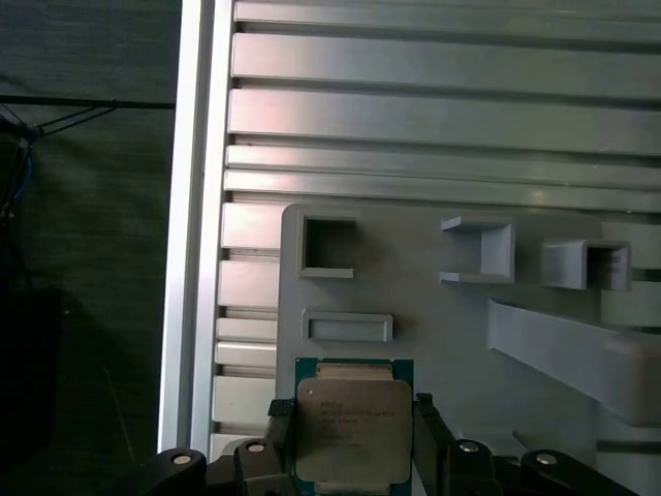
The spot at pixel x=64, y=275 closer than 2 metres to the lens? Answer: yes
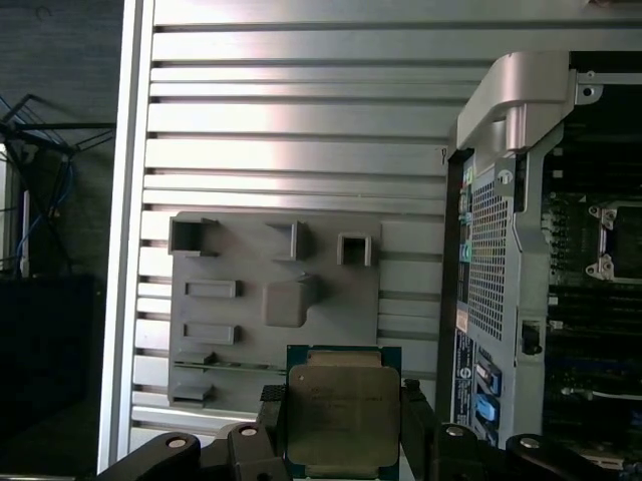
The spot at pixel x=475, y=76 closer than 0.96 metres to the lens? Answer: yes
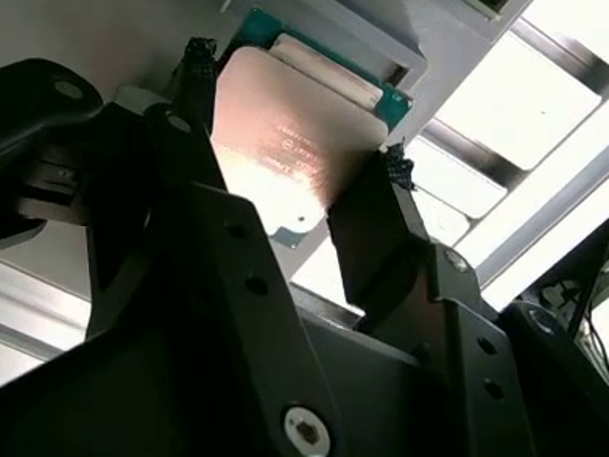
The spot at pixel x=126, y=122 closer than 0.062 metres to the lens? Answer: no
